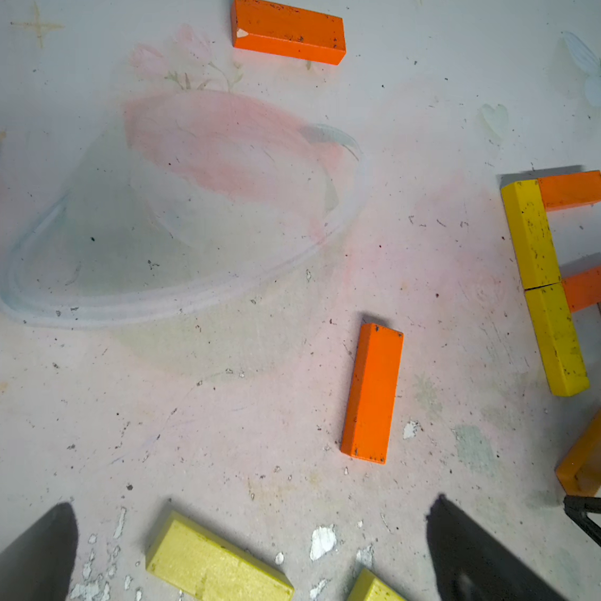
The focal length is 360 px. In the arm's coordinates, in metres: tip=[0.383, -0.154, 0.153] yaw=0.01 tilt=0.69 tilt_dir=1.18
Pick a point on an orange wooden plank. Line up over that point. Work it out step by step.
Orange wooden plank: at (597, 285)
Where the gripper would land: (185, 421)
Gap right in the image ~ 0.367 m
Gap up in the image ~ 0.098 m
Image right, in the arm's axes = (cos(yaw), sin(yaw)) = (cos(0.01), sin(0.01)) = (1.000, 0.010)
Image up, in the arm's axes = (-sin(yaw), cos(yaw)) = (-0.010, 1.000)
Move = gap right * image right + gap up * image up = 0.367 * (1.000, 0.010) + 0.098 * (-0.010, 1.000) = (0.366, 0.102) m
Goal = tip + move = (0.383, -0.154) + (0.366, 0.102) = (0.749, -0.052) m
Distance to move = sqrt(0.366**2 + 0.102**2) = 0.380 m
Lined up already (within 0.02 m)? 0.380 >= 0.02, so no
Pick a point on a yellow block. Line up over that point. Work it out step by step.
Yellow block: at (547, 301)
Where the gripper would land: (185, 421)
Gap right in the image ~ 0.303 m
Gap up in the image ~ 0.082 m
Image right, in the arm's axes = (cos(yaw), sin(yaw)) = (cos(0.01), sin(0.01)) = (1.000, 0.010)
Image up, in the arm's axes = (-sin(yaw), cos(yaw)) = (-0.010, 1.000)
Move = gap right * image right + gap up * image up = 0.303 * (1.000, 0.010) + 0.082 * (-0.010, 1.000) = (0.302, 0.085) m
Goal = tip + move = (0.383, -0.154) + (0.302, 0.085) = (0.685, -0.069) m
Distance to move = sqrt(0.302**2 + 0.085**2) = 0.314 m
Lined up already (within 0.02 m)? 0.314 >= 0.02, so no
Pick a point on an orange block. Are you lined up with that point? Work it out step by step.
Orange block: at (274, 28)
Where the gripper would land: (185, 421)
Gap right in the image ~ 0.056 m
Gap up in the image ~ 0.263 m
Image right, in the arm's axes = (cos(yaw), sin(yaw)) = (cos(0.01), sin(0.01)) = (1.000, 0.010)
Image up, in the arm's axes = (-sin(yaw), cos(yaw)) = (-0.010, 1.000)
Move = gap right * image right + gap up * image up = 0.056 * (1.000, 0.010) + 0.263 * (-0.010, 1.000) = (0.053, 0.264) m
Goal = tip + move = (0.383, -0.154) + (0.053, 0.264) = (0.436, 0.110) m
Distance to move = sqrt(0.053**2 + 0.264**2) = 0.269 m
Lined up (within 0.02 m)? 0.269 >= 0.02, so no
